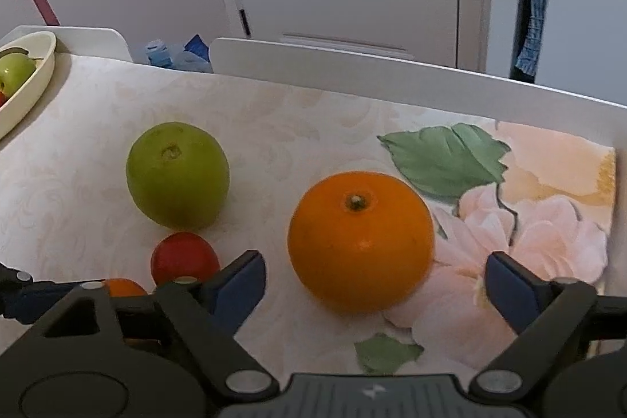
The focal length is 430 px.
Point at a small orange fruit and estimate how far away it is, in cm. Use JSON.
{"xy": [361, 232], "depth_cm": 14.9}
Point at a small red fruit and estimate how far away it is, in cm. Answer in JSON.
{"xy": [183, 255], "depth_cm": 16.6}
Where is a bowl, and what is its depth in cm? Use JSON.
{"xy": [37, 43], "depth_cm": 36.3}
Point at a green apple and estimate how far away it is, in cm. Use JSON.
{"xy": [177, 170], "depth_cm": 17.8}
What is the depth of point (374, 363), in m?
0.152
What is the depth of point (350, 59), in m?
0.238
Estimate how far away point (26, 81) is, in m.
0.282
